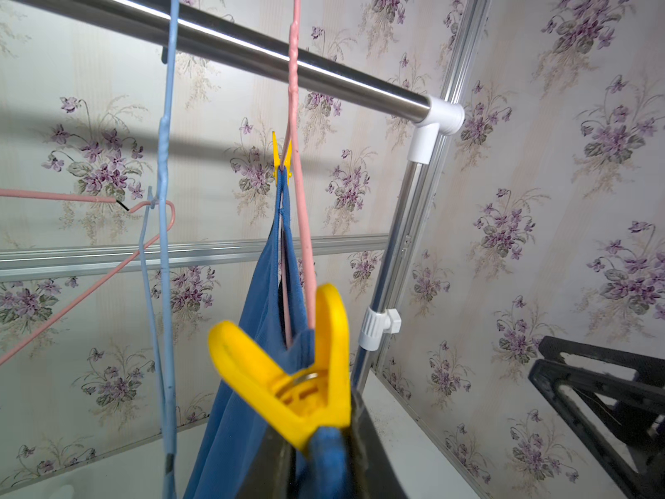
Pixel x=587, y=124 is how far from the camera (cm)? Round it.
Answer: 50 centimeters
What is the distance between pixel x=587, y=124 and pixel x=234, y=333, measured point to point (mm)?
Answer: 672 millimeters
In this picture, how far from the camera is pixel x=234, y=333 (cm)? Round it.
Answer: 8 centimeters
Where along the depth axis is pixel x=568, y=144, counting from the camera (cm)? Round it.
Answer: 52 centimeters
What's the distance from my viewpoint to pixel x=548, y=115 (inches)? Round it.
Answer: 21 inches
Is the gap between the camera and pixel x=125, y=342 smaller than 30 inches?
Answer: yes
